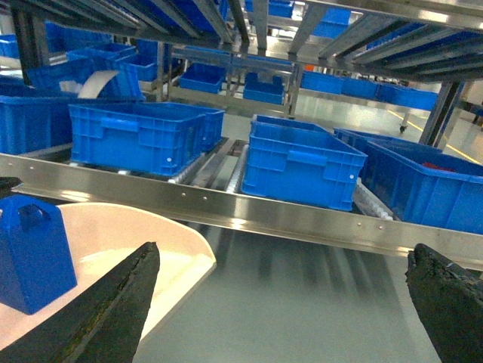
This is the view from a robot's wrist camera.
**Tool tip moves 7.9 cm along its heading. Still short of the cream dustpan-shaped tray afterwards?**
yes

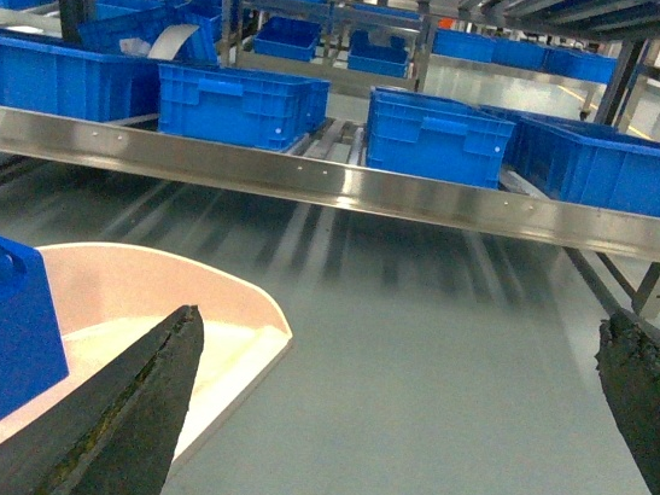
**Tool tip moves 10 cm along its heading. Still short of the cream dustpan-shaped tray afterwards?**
yes

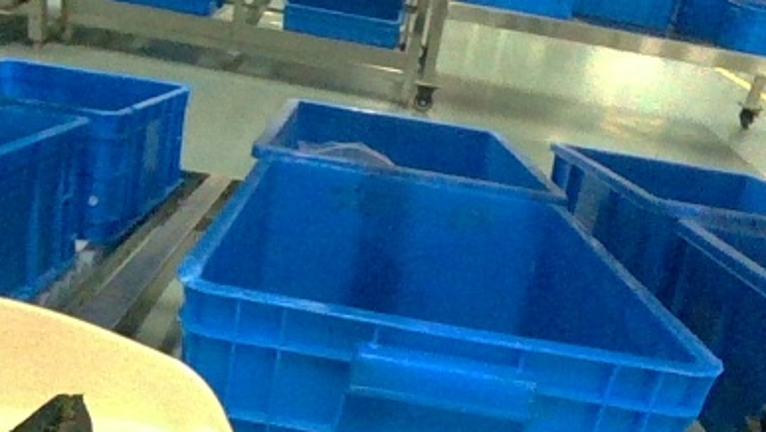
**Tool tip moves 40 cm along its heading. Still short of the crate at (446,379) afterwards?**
no

